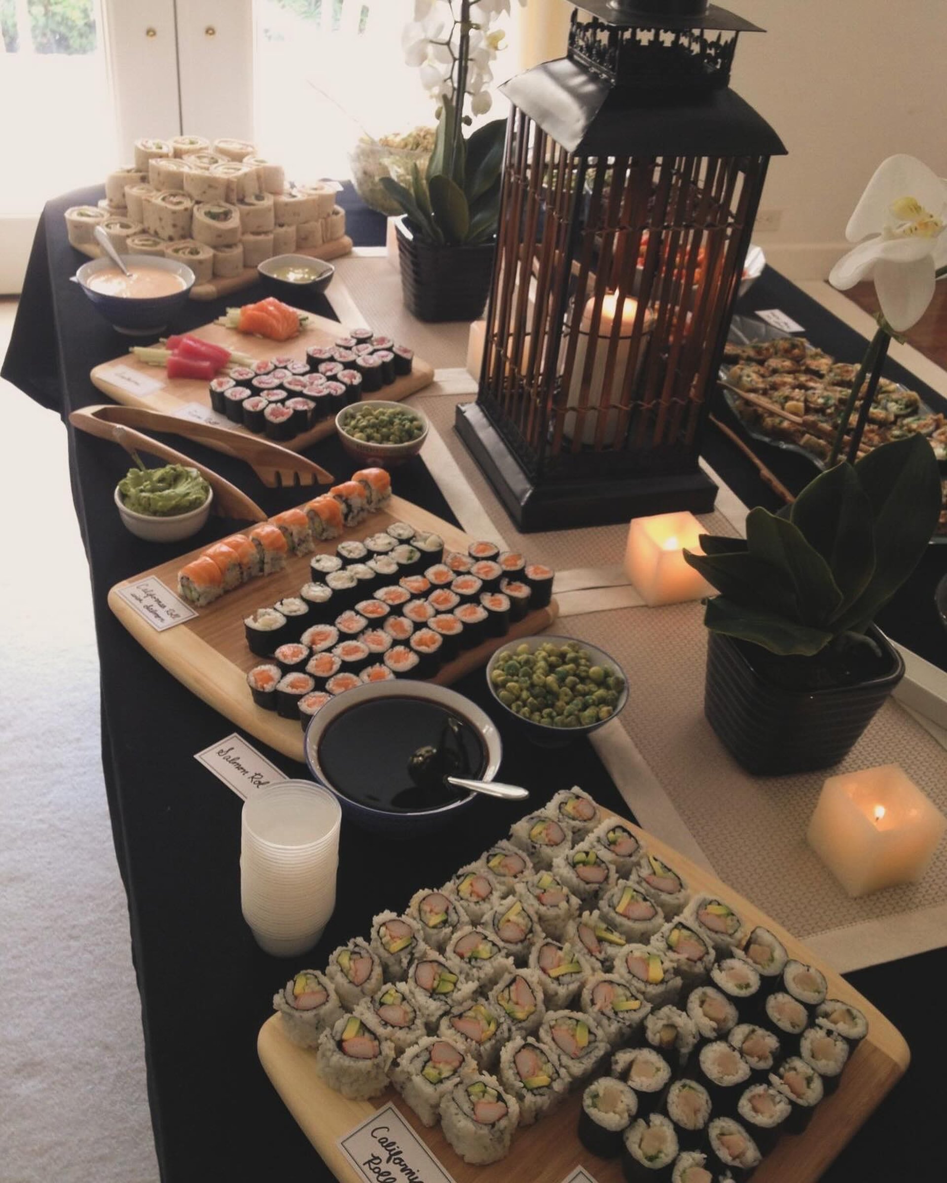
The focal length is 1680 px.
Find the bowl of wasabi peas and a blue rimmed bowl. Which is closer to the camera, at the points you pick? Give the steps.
Bowl of wasabi peas: pixel (557, 687), depth ≈ 134.3 cm
Blue rimmed bowl: pixel (401, 815), depth ≈ 121.6 cm
Comparison: 121.6 < 134.3
Closer: blue rimmed bowl
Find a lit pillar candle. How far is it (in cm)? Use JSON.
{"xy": [602, 361], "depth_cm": 155.9}
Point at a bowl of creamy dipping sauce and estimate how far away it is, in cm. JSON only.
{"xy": [136, 291], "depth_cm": 182.3}
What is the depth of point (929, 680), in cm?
143.3
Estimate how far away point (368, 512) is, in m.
1.556
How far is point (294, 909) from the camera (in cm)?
115.8
